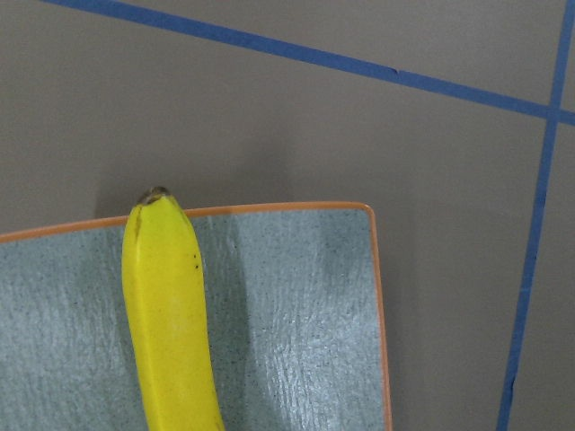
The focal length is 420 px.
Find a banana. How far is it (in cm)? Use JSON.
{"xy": [163, 276], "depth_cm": 18.9}
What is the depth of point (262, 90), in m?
0.278
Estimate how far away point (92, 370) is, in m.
0.216
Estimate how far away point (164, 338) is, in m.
0.195
